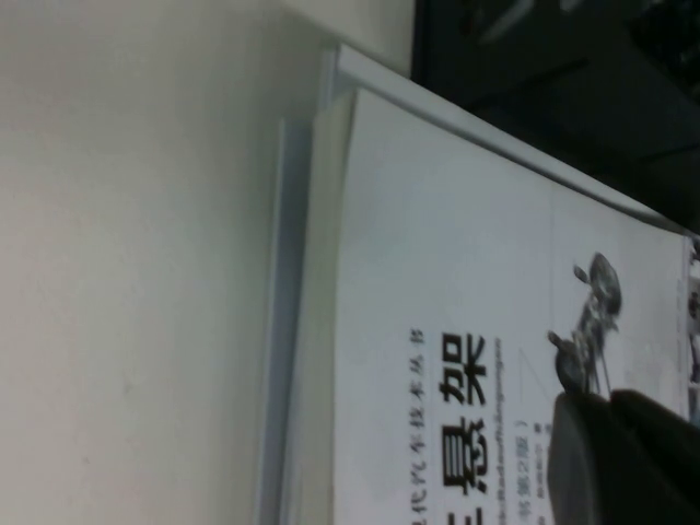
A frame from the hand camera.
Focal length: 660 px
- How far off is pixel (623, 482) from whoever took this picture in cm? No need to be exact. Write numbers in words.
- eight centimetres
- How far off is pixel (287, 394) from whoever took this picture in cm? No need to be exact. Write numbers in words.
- twenty-four centimetres
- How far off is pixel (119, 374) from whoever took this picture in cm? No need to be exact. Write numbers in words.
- twenty centimetres
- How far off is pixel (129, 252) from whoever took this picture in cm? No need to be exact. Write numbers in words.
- twenty-one centimetres
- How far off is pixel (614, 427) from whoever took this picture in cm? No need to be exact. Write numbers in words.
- ten centimetres
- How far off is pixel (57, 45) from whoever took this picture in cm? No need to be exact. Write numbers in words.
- twenty-one centimetres
